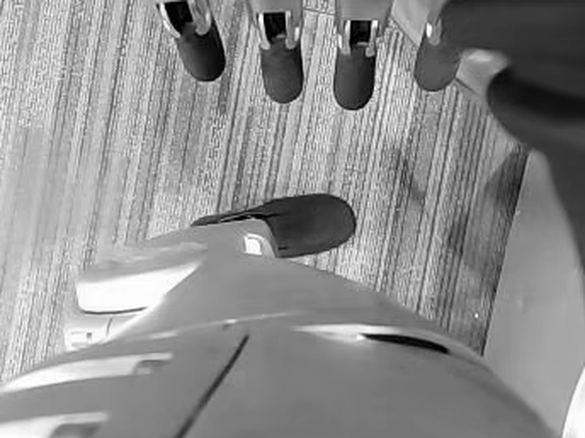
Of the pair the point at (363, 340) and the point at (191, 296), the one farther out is the point at (191, 296).
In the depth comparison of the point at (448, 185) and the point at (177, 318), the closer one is the point at (177, 318).
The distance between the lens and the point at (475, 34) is 0.07 m.
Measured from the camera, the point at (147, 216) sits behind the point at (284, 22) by 0.41 m.
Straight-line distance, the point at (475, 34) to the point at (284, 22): 0.11 m.
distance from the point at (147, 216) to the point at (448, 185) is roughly 0.33 m
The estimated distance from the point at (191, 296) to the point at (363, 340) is 0.10 m.
